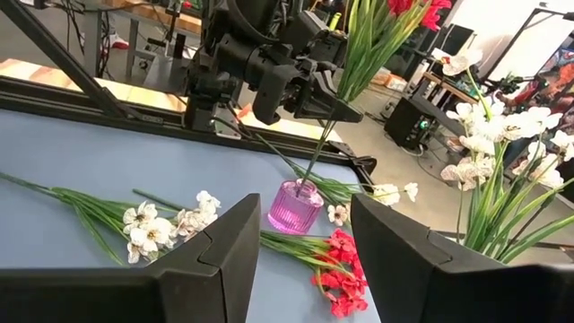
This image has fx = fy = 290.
Across and up/down, how far is the red flower spray @ (361, 56) from where the TCP is pointing, in m?

Right by 0.070 m, up by 0.049 m

Distance the end effector must still advance to come level with the pink vase @ (295, 205), in m?

Approximately 0.274 m

What is the depth value of the red flower spray @ (361, 56), in m?

Approximately 0.307 m

